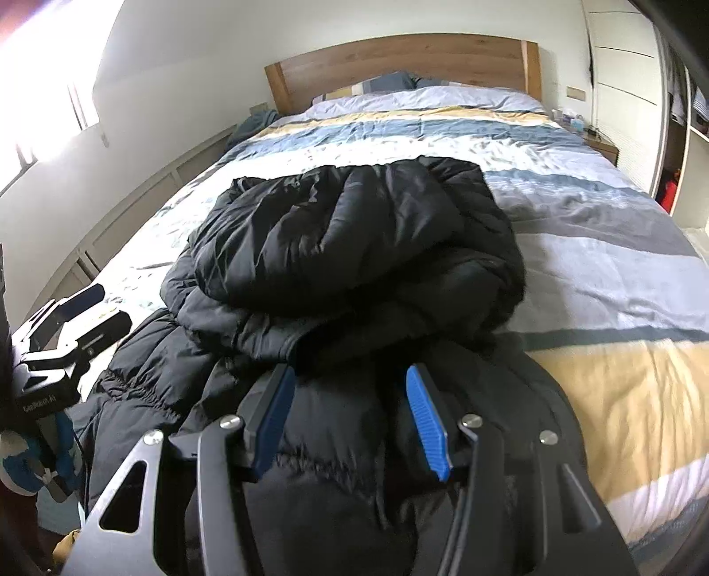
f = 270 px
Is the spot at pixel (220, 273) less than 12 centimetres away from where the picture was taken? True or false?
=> false
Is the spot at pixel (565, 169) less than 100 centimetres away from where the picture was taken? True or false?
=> true
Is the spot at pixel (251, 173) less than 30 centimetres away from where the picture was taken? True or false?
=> false
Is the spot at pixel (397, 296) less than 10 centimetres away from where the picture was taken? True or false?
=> false
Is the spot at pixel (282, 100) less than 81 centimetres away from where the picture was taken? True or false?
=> false
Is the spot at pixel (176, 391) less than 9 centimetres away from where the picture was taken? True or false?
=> false
